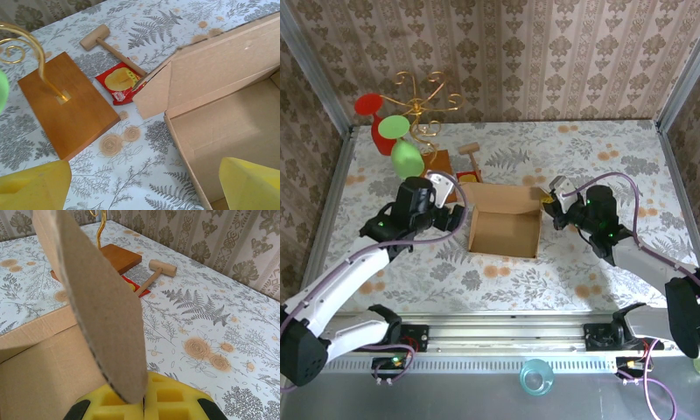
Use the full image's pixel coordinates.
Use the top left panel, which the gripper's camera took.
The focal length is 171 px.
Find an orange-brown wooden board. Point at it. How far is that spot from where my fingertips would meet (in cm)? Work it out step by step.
Where the fingertips would meet: at (144, 167), depth ≈ 9.4 cm
Orange-brown wooden board: at (65, 105), depth ≈ 32.0 cm
Forward = object depth - fingertip depth = 32.0 - 9.4 = 22.6 cm
Right of the fingertips ≈ -14.5 cm
Down from the fingertips ≈ -3.4 cm
Distance = √(forward² + right² + down²) = √(22.6² + (-14.5)² + (-3.4)²) = 27.1 cm
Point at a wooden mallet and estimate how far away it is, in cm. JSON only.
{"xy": [95, 37], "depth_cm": 38.4}
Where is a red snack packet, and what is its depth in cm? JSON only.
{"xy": [122, 81], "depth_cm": 32.6}
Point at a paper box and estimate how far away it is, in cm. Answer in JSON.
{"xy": [223, 113], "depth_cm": 29.3}
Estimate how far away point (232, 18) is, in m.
0.40
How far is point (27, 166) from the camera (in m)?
0.29
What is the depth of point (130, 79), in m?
0.33
